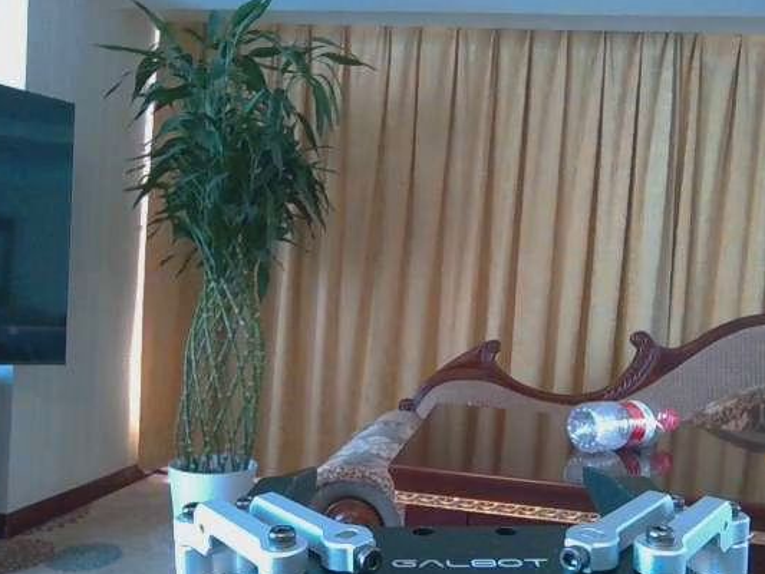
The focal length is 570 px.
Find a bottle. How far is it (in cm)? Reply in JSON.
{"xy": [600, 426], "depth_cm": 70.6}
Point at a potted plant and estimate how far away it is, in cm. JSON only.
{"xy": [237, 174], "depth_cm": 199.5}
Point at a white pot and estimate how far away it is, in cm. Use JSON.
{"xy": [193, 487], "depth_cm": 203.2}
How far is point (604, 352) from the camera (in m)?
2.603
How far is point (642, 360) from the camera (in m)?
2.127
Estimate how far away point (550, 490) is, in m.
0.584
